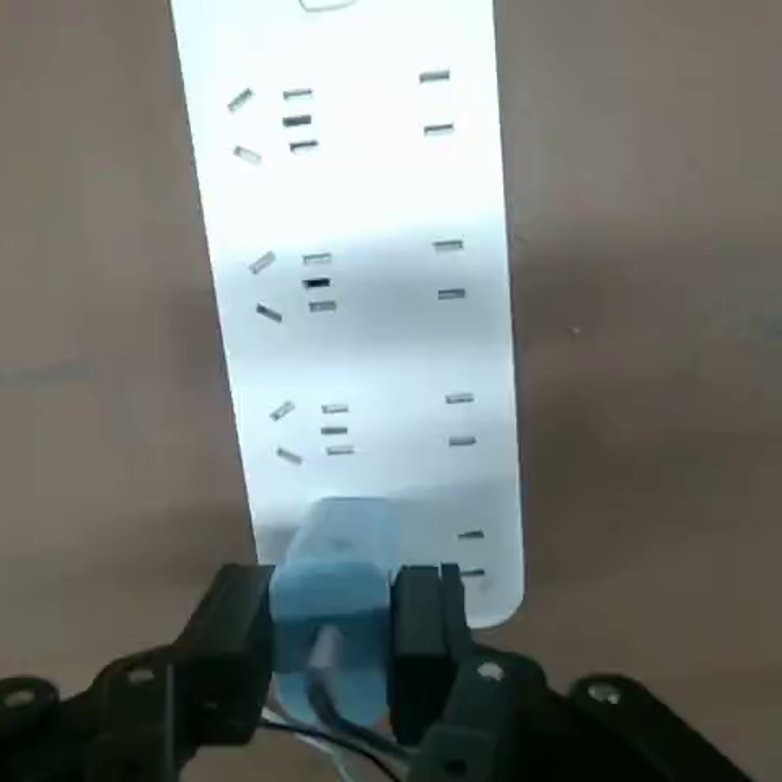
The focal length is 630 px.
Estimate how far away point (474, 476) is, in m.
0.181
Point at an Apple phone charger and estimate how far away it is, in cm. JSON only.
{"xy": [334, 613], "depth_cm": 13.2}
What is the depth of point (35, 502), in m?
0.216
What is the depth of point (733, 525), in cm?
20.4
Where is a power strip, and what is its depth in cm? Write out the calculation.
Location: (357, 294)
Edges: (218, 320), (511, 303)
Apparent span = √((511 - 218)² + (320 - 303)²) = 293 px
True span ≈ 8.1 cm
Distance = focal length × true span / apparent span = 630 × 8.1 / 293 = 17.4 cm
